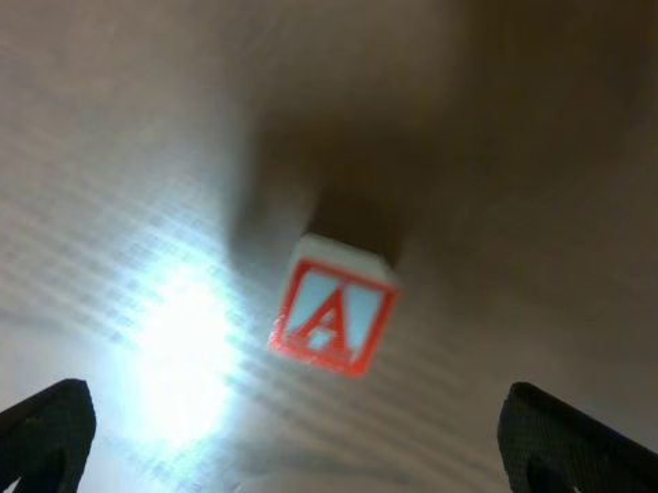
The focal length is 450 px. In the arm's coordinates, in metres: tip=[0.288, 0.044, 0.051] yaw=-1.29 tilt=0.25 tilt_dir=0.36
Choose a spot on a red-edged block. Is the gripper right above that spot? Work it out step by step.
Red-edged block: at (336, 307)
Where the gripper would land: (291, 342)
Offset right in the image ≈ 0.013 m
Offset up in the image ≈ 0.011 m
Image right, in the arm's axes = (cos(yaw), sin(yaw)) = (cos(-1.29), sin(-1.29)) = (0.277, -0.961)
Image up, in the arm's axes = (-sin(yaw), cos(yaw)) = (0.961, 0.277)
Move = offset right × image right + offset up × image up = 0.013 × (0.277, -0.961) + 0.011 × (0.961, 0.277) = (0.014, -0.009) m
Target = tip + move = (0.288, 0.044) + (0.014, -0.009) = (0.302, 0.035) m
Length of the move = √(0.014² + (-0.009)²) = 0.017 m
Lined up (within 0.02 m)? 0.017 < 0.02, so yes
